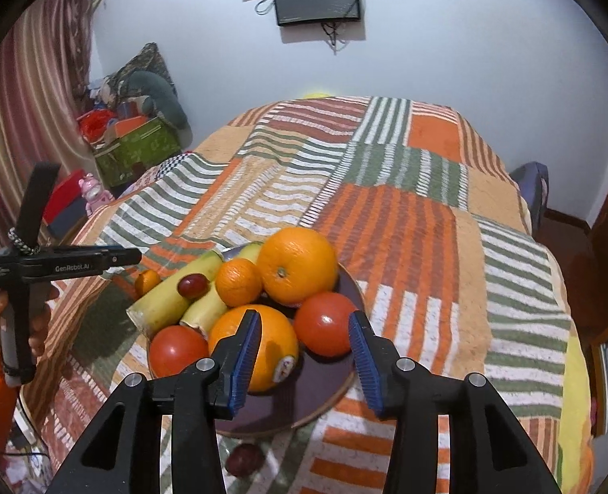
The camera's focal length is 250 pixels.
What depth would a depth sensor at the camera report for the spot at column 340, row 307? No need to be exact.
approx. 6 in

Which one is more distant from the lens: the spot at column 117, row 99 or the spot at column 423, row 164?
the spot at column 117, row 99

I'd like to know which is nearer the camera: the spot at column 488, row 149 or the spot at column 236, row 442.
the spot at column 236, row 442

Measured from the camera, is the spot at column 319, row 194 farther than the spot at column 363, row 364? (Y/N)
Y

